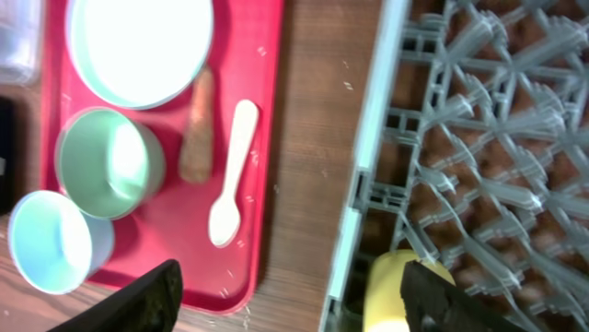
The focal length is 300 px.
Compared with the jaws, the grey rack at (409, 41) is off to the right.
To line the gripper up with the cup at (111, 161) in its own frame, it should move 22 centimeters left and 8 centimeters down.
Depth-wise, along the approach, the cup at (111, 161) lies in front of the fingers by 26 centimeters.
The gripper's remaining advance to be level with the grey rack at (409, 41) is 22 centimeters.
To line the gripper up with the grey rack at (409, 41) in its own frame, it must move 6 centimeters up.
